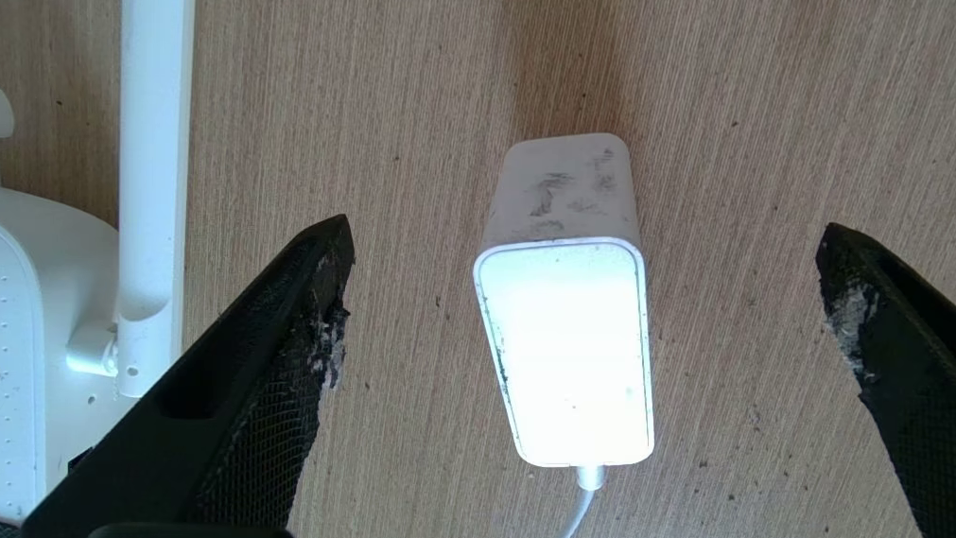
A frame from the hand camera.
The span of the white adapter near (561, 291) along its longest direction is 7.1 cm.
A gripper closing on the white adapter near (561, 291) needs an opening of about 2.9 cm.
